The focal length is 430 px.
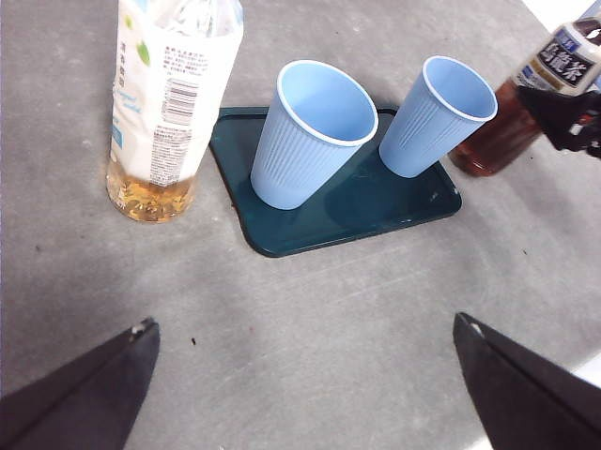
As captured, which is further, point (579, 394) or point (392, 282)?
point (392, 282)

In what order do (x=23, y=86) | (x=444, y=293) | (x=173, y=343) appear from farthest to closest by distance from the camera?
1. (x=444, y=293)
2. (x=23, y=86)
3. (x=173, y=343)

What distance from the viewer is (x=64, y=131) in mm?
344

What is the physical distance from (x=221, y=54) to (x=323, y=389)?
242 millimetres

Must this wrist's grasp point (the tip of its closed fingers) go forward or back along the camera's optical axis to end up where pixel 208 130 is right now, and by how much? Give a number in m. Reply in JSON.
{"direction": "forward", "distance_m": 0.145}

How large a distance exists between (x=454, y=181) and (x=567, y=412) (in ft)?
1.54

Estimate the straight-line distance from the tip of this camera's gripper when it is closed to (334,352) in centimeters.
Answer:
23.0

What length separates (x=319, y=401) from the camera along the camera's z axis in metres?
0.32

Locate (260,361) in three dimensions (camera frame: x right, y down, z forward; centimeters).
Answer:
(-3.4, 10.0, 31.4)

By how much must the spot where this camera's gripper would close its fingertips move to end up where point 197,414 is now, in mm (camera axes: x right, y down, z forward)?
(-73, 95, 157)

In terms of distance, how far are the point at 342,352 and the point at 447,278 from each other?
0.495 feet

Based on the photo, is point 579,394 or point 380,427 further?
point 380,427

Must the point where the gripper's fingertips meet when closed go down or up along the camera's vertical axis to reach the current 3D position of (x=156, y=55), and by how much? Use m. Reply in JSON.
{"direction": "up", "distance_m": 0.113}

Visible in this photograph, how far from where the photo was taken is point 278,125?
312 mm

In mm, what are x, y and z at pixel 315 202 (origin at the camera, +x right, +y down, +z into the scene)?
(8, -23, 409)

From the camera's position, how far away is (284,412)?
0.30 metres

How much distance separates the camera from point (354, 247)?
0.40 metres

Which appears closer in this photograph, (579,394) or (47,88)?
(579,394)

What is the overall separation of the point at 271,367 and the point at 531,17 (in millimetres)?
955

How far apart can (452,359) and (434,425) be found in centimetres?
6.3

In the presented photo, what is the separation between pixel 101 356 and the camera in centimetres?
9.7

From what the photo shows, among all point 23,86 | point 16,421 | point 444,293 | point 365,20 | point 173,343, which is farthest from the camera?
point 365,20

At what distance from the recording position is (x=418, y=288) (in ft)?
1.34

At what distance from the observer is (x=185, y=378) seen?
0.29 metres

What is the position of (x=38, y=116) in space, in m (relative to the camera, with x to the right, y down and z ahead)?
(-0.215, -0.087, 0.342)

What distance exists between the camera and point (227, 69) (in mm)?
233

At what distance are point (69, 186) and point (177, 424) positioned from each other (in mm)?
191
